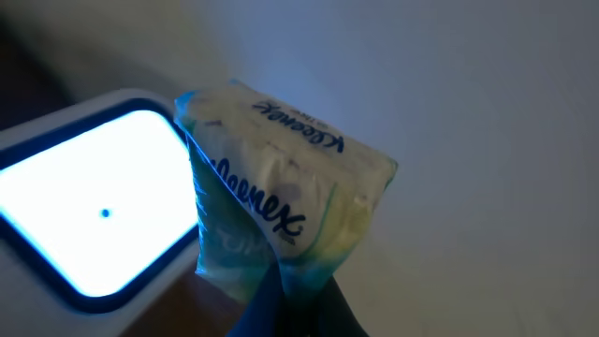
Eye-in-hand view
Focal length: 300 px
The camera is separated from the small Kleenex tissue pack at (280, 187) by 7.0 centimetres.
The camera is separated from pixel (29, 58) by 20.4 centimetres.
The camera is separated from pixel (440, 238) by 19.0 centimetres.
